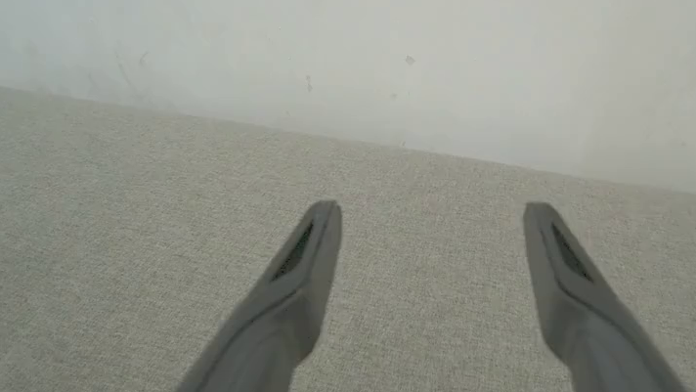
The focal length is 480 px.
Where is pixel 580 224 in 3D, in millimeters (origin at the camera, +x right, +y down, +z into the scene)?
(176, 23, 348)

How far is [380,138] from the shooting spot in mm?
603

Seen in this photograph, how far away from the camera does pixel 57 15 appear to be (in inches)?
26.22

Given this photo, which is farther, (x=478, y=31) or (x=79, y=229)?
(x=478, y=31)

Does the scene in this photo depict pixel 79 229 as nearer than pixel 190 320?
No

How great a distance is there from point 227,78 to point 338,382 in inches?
18.75

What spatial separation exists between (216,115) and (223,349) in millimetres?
628

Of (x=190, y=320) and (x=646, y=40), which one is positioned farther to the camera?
(x=646, y=40)

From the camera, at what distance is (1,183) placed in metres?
0.395

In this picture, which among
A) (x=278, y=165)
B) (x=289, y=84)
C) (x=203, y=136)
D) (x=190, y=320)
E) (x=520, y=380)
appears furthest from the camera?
(x=289, y=84)

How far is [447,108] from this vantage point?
0.548 meters

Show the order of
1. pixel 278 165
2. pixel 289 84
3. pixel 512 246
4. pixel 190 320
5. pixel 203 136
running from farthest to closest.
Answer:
pixel 289 84
pixel 203 136
pixel 278 165
pixel 512 246
pixel 190 320

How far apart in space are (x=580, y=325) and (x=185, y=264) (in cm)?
27.5

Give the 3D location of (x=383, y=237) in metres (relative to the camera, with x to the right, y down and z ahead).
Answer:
(0.025, 0.028, 0.333)

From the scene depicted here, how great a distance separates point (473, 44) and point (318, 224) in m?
0.446

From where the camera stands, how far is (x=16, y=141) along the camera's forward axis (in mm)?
456

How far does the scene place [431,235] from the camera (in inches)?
13.19

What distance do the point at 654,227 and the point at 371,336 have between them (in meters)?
0.243

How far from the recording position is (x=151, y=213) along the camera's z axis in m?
0.358

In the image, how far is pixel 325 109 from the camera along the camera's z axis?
23.91 inches

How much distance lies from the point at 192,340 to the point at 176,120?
11.28 inches

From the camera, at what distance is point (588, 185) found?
40.4cm

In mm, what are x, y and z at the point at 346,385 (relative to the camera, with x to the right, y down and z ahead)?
(0, 91, 245)
